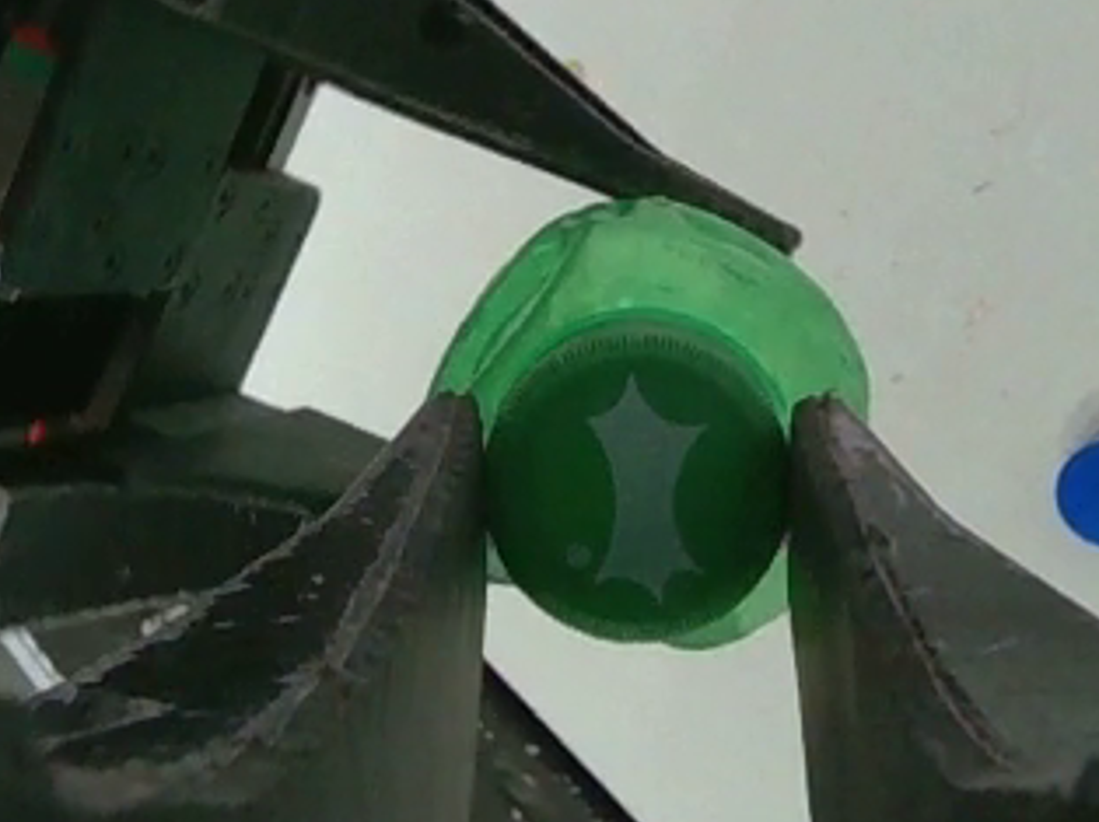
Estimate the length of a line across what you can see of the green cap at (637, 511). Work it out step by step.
Actual size ≈ 2.9 cm
Edge pixels: (637, 320), (637, 638)
Size in the image = 638 − 320 = 318 px
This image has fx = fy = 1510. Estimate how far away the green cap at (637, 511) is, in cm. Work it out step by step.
Depth = focal length × actual size ÷ size in the image = 1510 × 2.9 ÷ 318 = 13.8 cm
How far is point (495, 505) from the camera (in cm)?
13.8
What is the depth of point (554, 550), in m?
0.14
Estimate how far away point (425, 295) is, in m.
0.52
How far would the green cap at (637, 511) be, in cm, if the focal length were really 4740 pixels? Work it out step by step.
Depth = focal length × actual size ÷ size in the image = 4740 × 2.9 ÷ 318 = 43.2 cm
